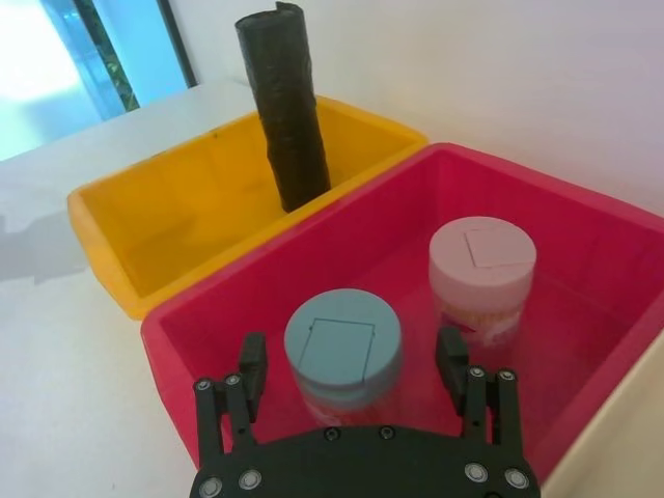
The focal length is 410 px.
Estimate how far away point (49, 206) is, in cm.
44.0
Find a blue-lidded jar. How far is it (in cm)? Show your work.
Pixel: (342, 343)
Edge pixels: (288, 356), (402, 356)
Apparent span = 402 - 288 = 114 px
Physical span: about 4.6 cm
Distance from the camera = focal length * physical span / apparent span = 410 * 4.6 / 114 = 16.5 cm
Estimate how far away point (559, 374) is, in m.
0.225
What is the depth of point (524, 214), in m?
0.265
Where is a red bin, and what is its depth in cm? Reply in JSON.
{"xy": [580, 250], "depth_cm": 24.5}
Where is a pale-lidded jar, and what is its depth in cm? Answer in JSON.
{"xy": [482, 258], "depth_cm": 19.3}
